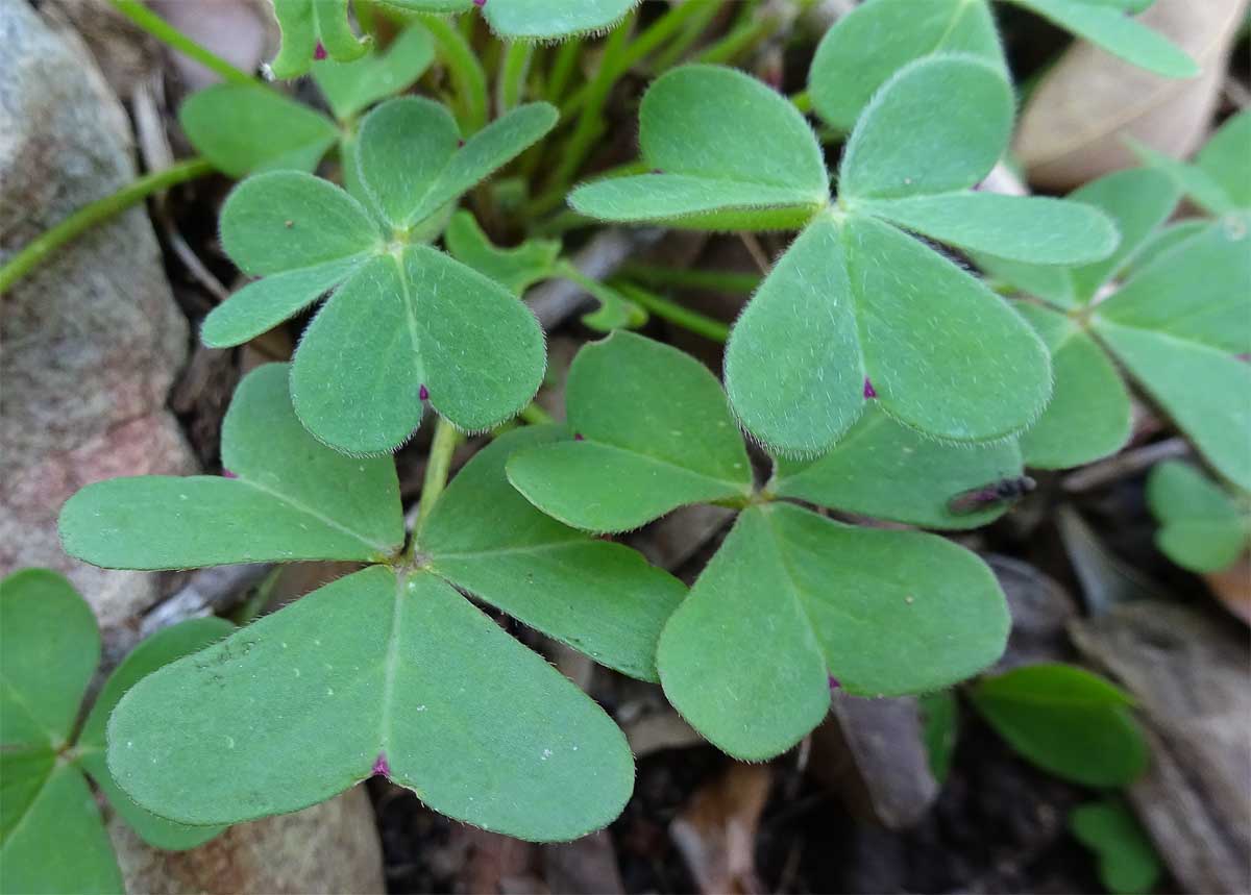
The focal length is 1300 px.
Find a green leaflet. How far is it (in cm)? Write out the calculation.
Position in the image: (375, 714)
Edges: (120, 706), (623, 737)
Size in the image = √((623 − 120)² + (737 − 706)²) = 504 px
Real size ≈ 2.1 cm
Distance = focal length × real size / size in the image = 1300 × 2.1 / 504 = 5.4 cm
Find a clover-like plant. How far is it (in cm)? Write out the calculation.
Position in the image: (375, 639)
Edges: (65, 544), (651, 679)
Size in the image = √((651 − 65)² + (679 − 544)²) = 601 px
Real size ≈ 2.6 cm
Distance = focal length × real size / size in the image = 1300 × 2.6 / 601 = 5.6 cm
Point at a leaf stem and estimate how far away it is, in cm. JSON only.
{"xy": [436, 474], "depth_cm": 6.5}
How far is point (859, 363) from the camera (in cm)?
5.7
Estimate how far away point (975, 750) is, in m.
0.087
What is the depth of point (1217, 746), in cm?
8.2
